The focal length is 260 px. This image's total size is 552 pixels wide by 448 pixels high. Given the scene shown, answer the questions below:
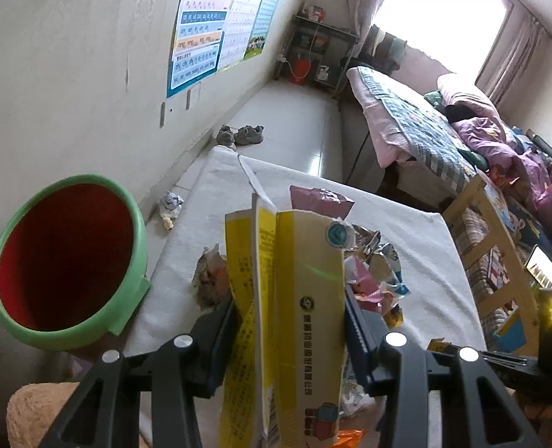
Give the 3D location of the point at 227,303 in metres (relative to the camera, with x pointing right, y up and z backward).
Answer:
(-0.019, -0.030, -0.092)

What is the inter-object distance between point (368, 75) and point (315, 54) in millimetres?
1020

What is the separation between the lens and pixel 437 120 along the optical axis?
1267 mm

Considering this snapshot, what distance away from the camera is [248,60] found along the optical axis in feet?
4.300

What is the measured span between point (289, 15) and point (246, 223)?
2444 mm

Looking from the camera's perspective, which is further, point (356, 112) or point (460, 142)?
point (356, 112)

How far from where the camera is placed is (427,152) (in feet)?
2.150

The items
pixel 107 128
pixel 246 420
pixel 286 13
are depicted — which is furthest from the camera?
pixel 286 13

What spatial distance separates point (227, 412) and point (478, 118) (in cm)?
196.8

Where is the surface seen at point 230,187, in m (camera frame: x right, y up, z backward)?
(-0.072, 0.058, -0.396)

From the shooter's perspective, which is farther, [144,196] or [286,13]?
[286,13]

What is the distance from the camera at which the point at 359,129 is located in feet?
3.977

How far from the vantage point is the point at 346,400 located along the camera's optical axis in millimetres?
195

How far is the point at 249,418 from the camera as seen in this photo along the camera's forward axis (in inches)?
2.86

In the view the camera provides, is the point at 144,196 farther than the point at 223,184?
Yes

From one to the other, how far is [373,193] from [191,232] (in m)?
0.637

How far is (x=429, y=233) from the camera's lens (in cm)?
46.2

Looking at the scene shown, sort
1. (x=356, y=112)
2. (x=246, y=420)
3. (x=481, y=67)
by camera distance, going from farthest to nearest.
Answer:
(x=481, y=67) → (x=356, y=112) → (x=246, y=420)

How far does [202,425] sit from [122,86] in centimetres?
64.5

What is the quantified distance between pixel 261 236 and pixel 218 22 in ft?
3.348

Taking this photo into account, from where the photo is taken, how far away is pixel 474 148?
104.4 cm

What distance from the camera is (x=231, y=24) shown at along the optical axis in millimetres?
832

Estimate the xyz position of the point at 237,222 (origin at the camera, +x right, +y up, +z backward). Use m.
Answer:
(-0.013, 0.001, -0.087)
